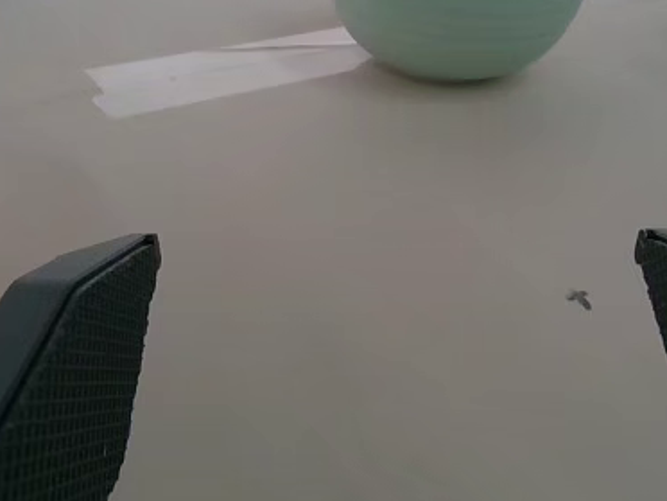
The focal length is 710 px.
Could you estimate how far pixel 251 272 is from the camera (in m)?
0.23

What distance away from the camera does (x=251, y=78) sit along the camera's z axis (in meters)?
0.36

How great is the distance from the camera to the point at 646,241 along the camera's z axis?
0.10 metres

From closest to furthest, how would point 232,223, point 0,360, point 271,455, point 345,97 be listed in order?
point 0,360 → point 271,455 → point 232,223 → point 345,97

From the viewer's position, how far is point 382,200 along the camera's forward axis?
26.8 centimetres

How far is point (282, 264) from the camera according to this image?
9.22 inches

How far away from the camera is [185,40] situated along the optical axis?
0.40 metres

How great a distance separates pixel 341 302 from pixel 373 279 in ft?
0.05

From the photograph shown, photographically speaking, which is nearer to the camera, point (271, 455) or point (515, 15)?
point (271, 455)

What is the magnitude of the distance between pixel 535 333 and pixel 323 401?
0.07 metres

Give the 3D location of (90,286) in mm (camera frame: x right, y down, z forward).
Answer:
(-27, 4, 79)

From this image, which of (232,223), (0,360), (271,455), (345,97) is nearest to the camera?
(0,360)

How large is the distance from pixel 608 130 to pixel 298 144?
5.77 inches

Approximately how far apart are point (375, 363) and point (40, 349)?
0.14 m

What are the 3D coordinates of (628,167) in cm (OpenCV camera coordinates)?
(12.5, -3.5, 29.9)

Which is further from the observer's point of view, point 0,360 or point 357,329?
point 357,329

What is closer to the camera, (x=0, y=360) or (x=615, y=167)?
(x=0, y=360)

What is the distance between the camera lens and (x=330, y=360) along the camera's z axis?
0.657 feet

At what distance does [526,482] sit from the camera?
0.17 metres

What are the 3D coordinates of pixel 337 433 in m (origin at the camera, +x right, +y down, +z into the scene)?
(0.001, 0.045, 0.180)

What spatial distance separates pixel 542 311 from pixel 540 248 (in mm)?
35

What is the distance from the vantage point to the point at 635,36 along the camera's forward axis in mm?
443

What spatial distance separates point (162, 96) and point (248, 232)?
127mm
